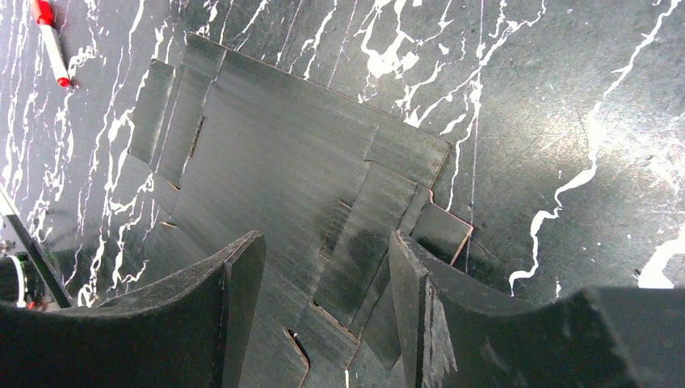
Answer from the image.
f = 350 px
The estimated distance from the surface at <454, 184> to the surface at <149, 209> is 23.2 centimetres.
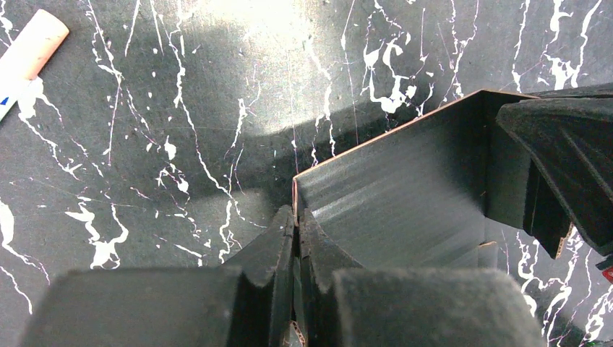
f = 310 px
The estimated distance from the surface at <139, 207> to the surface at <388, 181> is 14.4 centimetres.
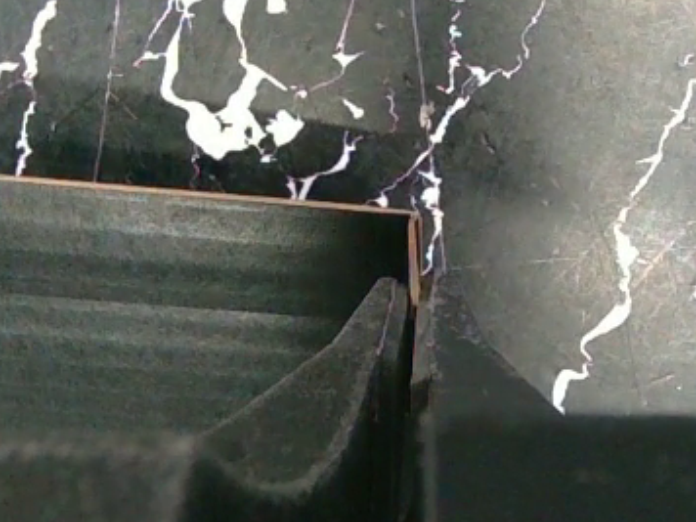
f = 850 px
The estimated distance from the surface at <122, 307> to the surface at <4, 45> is 6.2 centimetres.
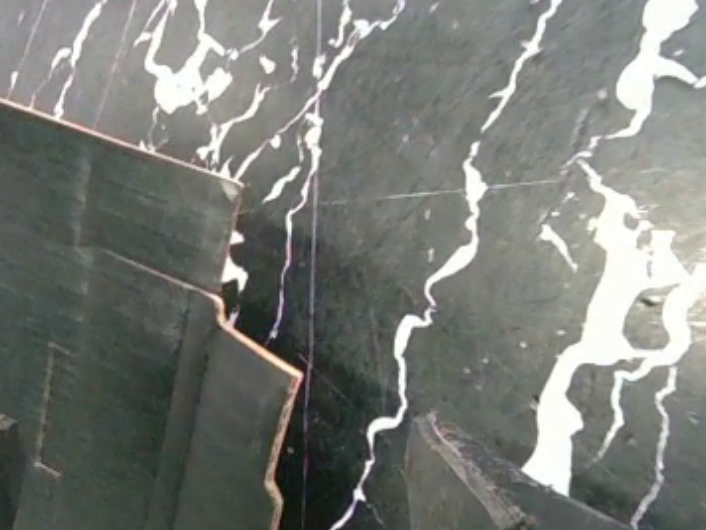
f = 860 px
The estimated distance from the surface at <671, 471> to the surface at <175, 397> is 9.7 centimetres.
